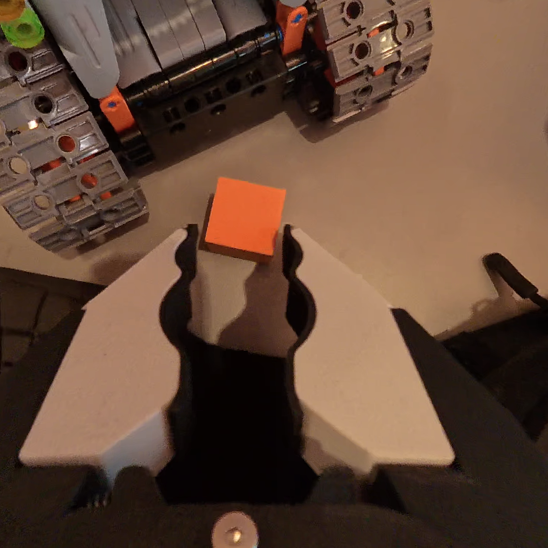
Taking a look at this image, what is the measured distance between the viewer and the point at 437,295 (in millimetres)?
170

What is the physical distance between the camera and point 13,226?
0.158m

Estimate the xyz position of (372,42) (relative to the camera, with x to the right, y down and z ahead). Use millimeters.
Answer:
(32, -77, 132)

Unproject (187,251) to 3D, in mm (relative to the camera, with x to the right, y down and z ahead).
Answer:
(-27, -7, 118)

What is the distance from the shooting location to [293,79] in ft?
0.489

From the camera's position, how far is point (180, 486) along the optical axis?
0.447 feet

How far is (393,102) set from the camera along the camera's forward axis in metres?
0.177

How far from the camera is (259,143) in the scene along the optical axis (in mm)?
170

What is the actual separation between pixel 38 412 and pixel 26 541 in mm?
23

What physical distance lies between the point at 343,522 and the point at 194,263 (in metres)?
0.087

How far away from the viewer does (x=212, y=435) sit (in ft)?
0.463

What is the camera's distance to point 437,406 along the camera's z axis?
0.243 feet

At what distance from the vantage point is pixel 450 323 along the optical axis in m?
0.170

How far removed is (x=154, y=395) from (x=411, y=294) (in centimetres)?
12.7

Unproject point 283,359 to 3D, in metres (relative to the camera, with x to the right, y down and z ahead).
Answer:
(0.003, 0.034, 0.156)
